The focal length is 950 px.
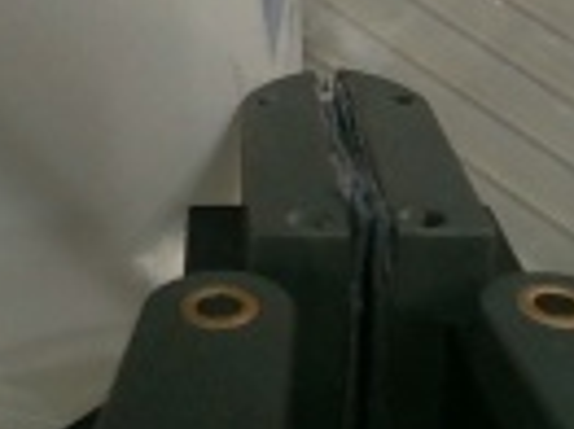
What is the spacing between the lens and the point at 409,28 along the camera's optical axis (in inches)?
6.71

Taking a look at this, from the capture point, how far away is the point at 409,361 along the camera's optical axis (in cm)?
8.2

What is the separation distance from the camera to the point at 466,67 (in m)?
0.169

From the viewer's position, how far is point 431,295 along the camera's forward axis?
8.1 centimetres

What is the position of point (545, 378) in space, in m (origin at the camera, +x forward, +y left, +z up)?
(0.065, -0.017, -0.011)

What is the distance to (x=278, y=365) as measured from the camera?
6.7cm

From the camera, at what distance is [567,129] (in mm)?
165

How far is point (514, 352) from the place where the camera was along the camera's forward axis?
68mm

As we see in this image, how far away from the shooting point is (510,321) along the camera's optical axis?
0.071 meters

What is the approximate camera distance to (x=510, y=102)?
0.547ft
